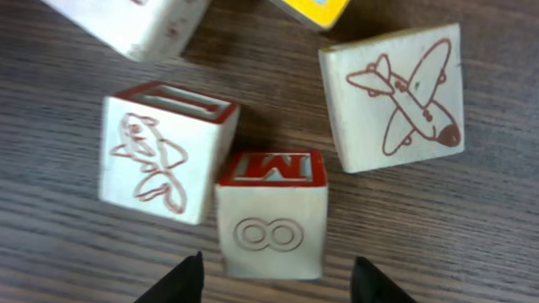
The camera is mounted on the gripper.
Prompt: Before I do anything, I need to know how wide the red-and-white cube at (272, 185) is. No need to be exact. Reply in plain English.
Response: To grasp the red-and-white cube at (272, 185), the gripper must open about 0.03 metres.

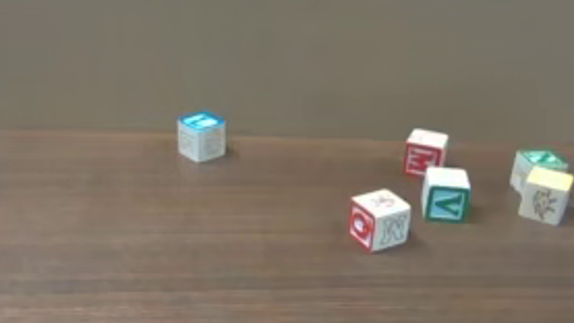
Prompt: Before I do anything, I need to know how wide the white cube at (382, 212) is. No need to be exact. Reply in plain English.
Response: To grasp the white cube at (382, 212), the gripper must open about 0.04 metres.

